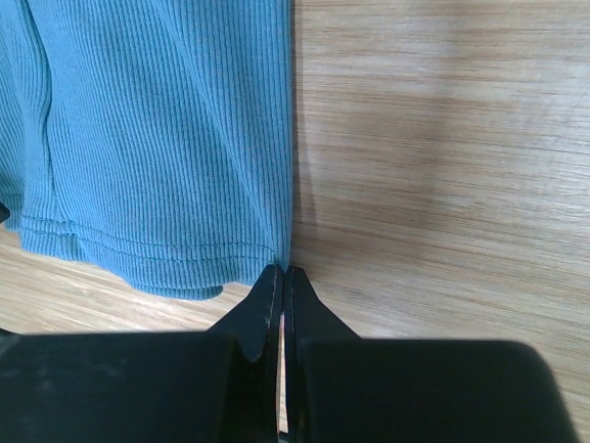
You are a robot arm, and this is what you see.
The spot at (x=332, y=140) vs the spot at (x=576, y=117): how much deeper into the scene is the first (millimeters)? Tell me briefly.
Looks like 26 mm.
how far away is the spot at (x=403, y=261) from the camera in this shot
I need it in millimeters. Tell me briefly.
Estimated at 132 mm.
Tell me the distance from the viewpoint to the spot at (x=342, y=253). I need it in millimeters. Answer in a sentence.
That's 140 mm.
